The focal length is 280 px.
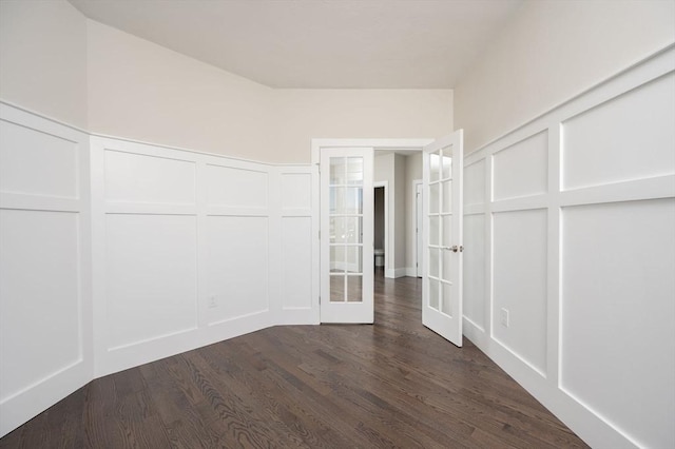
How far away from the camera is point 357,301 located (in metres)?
3.21

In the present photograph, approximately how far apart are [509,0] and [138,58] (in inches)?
110

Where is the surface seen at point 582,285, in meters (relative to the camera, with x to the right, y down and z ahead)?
(1.27, 0.31, 1.48)

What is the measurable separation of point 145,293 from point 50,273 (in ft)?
2.07

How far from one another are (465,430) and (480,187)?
1877 millimetres

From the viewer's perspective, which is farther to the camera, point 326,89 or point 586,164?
point 326,89

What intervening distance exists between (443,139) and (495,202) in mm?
871

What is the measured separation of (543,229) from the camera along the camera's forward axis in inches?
69.0

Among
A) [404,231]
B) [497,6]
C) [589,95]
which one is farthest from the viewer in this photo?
[404,231]

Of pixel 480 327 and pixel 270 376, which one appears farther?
pixel 480 327

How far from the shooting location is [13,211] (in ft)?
5.27

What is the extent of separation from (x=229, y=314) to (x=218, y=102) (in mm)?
2089

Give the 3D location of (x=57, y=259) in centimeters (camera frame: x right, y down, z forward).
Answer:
(-181, 23, 184)

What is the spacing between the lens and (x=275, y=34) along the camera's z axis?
228cm

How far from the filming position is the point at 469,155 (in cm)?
277

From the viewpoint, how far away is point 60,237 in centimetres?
186

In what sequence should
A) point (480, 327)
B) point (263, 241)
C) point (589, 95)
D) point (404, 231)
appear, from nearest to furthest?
1. point (589, 95)
2. point (480, 327)
3. point (263, 241)
4. point (404, 231)

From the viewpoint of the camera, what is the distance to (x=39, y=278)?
68.1 inches

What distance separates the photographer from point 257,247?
3.03 m

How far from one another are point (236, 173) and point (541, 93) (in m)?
2.57

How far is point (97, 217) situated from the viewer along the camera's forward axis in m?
2.10

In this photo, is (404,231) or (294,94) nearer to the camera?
(294,94)

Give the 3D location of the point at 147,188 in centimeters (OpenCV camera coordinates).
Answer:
(-157, -30, 234)
